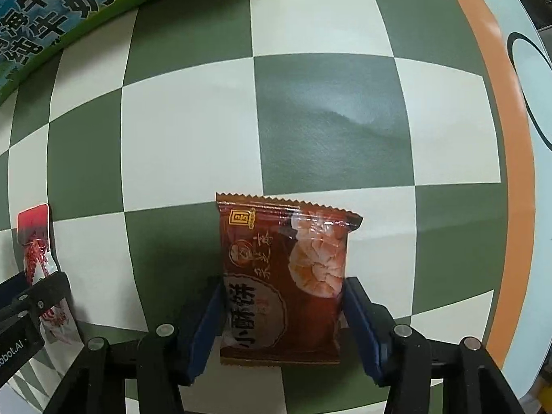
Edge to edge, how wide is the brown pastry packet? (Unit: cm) 5.5 centimetres
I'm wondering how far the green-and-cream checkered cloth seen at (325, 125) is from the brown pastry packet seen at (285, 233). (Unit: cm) 5.5 centimetres
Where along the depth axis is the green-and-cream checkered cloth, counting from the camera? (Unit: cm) 11.3 centimetres
